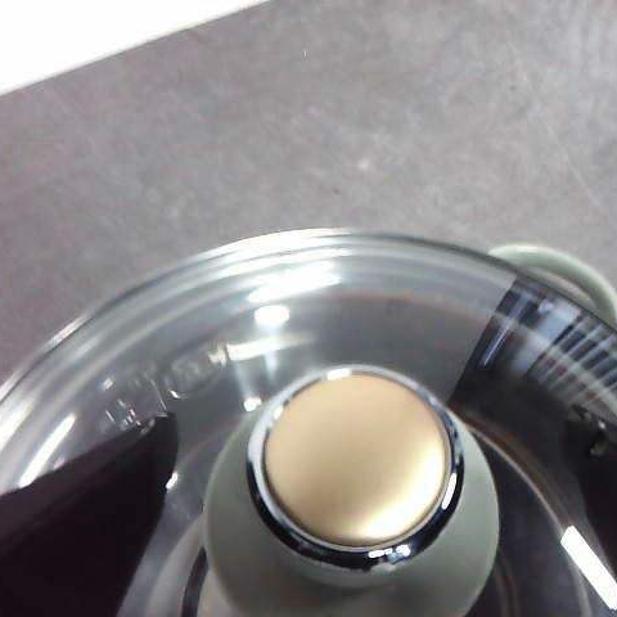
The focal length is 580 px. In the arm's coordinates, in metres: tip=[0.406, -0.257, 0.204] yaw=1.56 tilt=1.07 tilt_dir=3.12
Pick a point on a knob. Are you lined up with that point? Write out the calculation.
Knob: pixel (356, 477)
Going straight down, the gripper lands at: (371, 427)
Error right in the picture ≈ -0.003 m
Error up in the picture ≈ -0.014 m
Picture right, in the arm's axes = (cos(yaw), sin(yaw)) = (cos(1.56), sin(1.56)) = (0.011, 1.000)
Picture up, in the arm's axes = (-sin(yaw), cos(yaw)) = (-1.000, 0.011)
Move = error right × picture right + error up × picture up = -0.003 × (0.011, 1.000) + (-0.014) × (-1.000, 0.011) = (0.014, -0.003) m
Goal = tip + move = (0.406, -0.257) + (0.014, -0.003) = (0.420, -0.260) m
Length of the move = √(0.014² + (-0.003)²) = 0.014 m
Lined up (within 0.02 m)? 0.014 < 0.02, so yes
